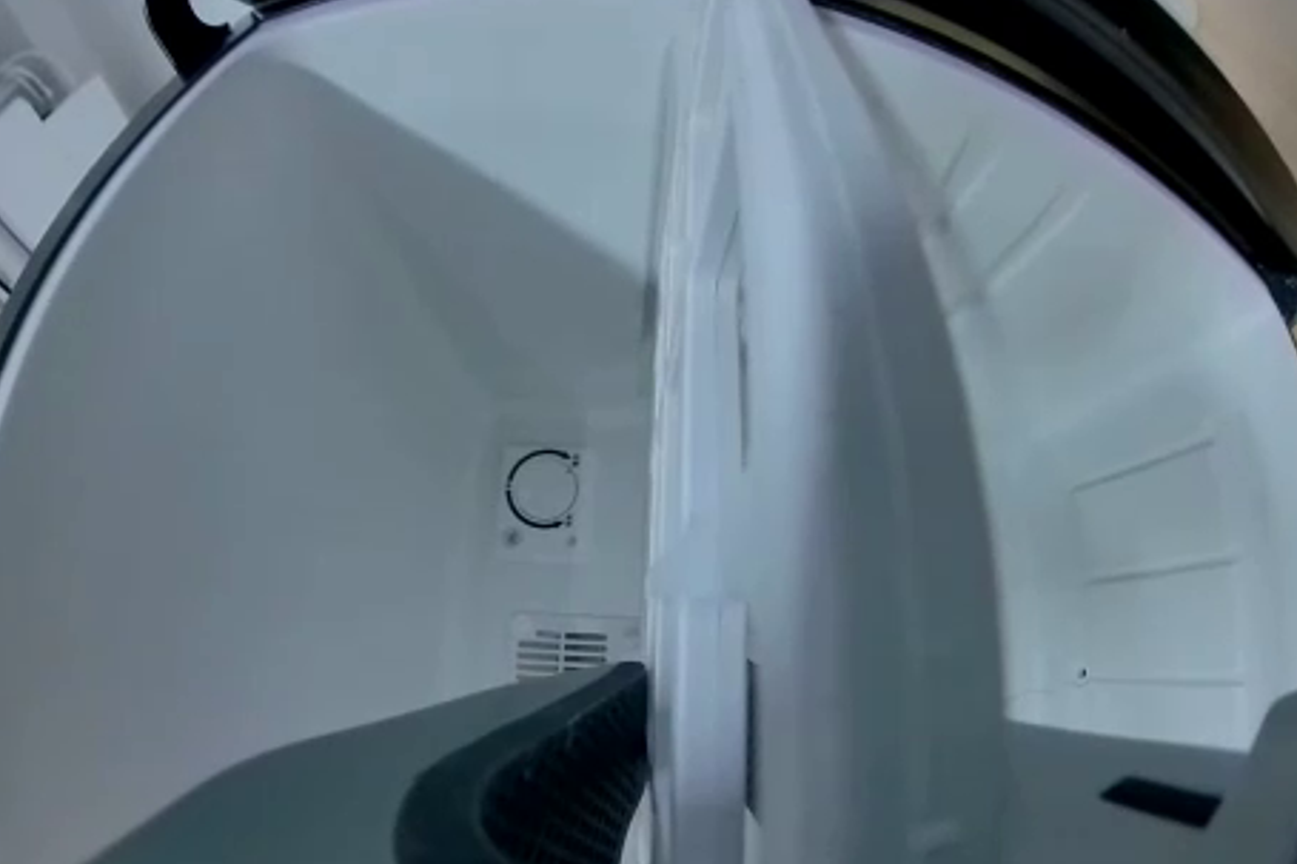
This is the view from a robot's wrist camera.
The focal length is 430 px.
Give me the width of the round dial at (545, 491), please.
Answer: approx. 3.7 centimetres
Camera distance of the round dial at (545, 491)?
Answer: approx. 21.3 centimetres
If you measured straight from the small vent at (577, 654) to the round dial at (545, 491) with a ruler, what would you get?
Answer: approx. 8.2 centimetres
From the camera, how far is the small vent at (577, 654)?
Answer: approx. 19.5 centimetres
